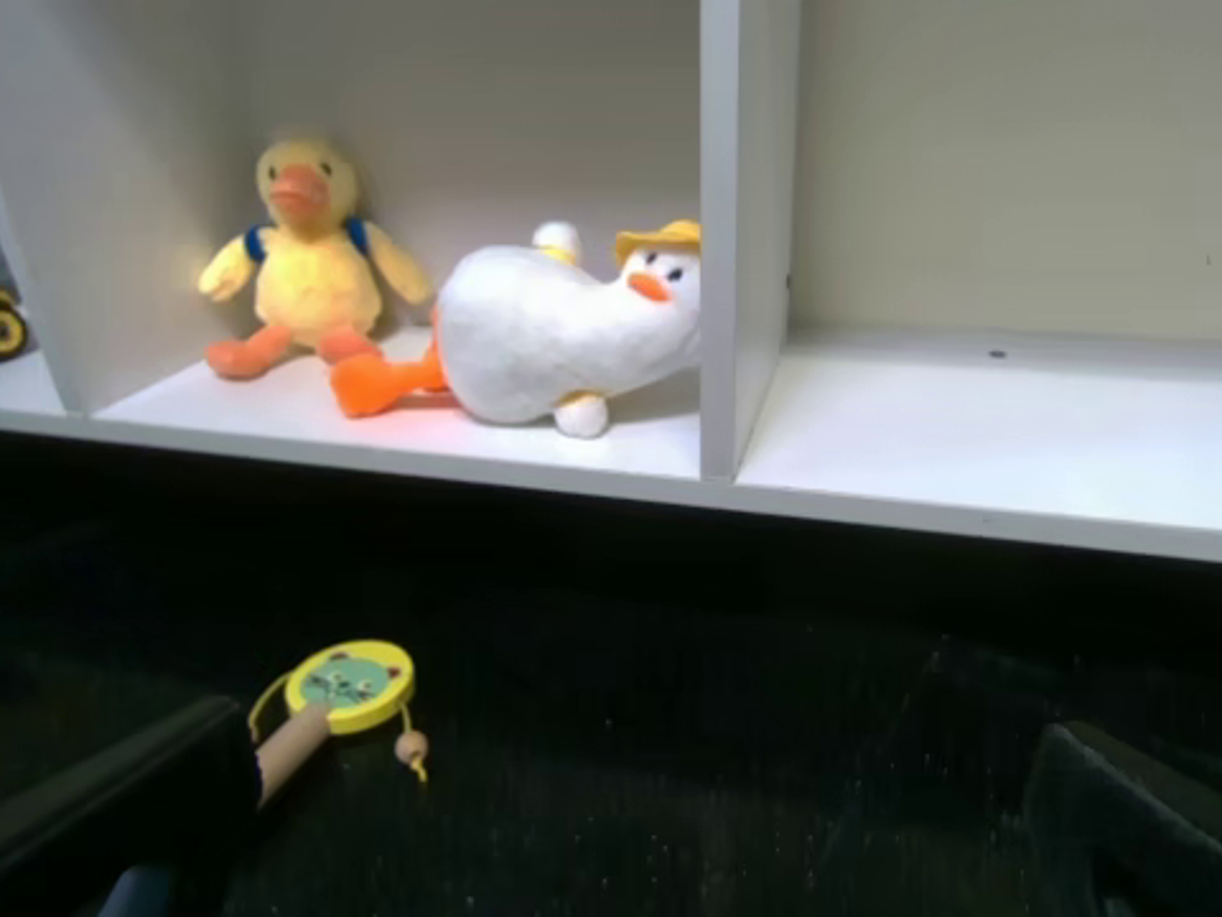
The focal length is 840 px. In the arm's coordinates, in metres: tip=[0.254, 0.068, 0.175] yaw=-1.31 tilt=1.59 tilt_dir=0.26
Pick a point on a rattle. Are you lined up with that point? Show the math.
Rattle: pixel (342, 694)
Spot straight below the gripper: below the picture
Error right in the picture ~ -0.135 m
Error up in the picture ~ 0.174 m
Picture right, in the arm's axes = (cos(yaw), sin(yaw)) = (cos(-1.31), sin(-1.31)) = (0.258, -0.966)
Picture up, in the arm's axes = (-sin(yaw), cos(yaw)) = (0.966, 0.258)
Move = error right * picture right + error up * picture up = -0.135 * (0.258, -0.966) + 0.174 * (0.966, 0.258) = (0.133, 0.175) m
Target = tip + move = (0.254, 0.068) + (0.133, 0.175) = (0.387, 0.243) m
Distance to move = sqrt(0.133**2 + 0.175**2) = 0.220 m
Lined up (within 0.02 m)? 0.220 >= 0.02, so no
